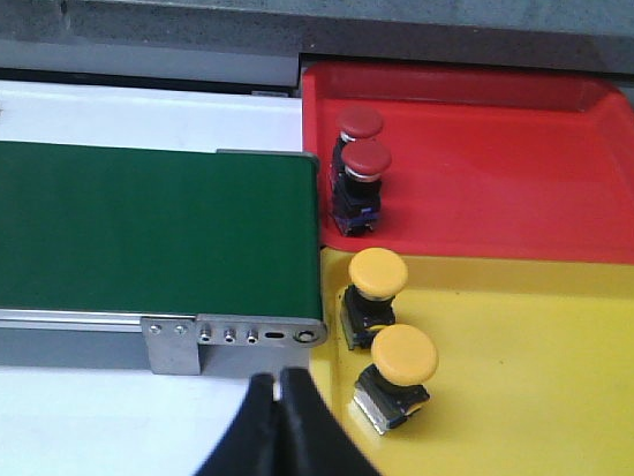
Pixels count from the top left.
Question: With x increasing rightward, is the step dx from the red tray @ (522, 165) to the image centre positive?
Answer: No.

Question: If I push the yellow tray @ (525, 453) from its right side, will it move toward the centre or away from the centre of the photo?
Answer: Toward the centre.

